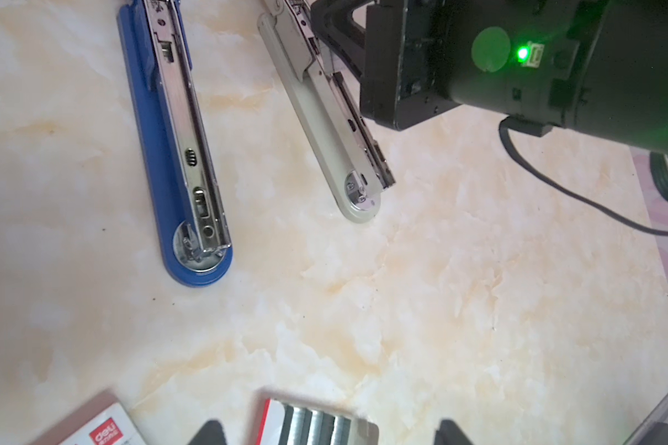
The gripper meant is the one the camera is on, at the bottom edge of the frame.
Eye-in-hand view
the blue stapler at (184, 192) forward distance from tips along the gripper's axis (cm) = 11.7
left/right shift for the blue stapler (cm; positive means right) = -7.1
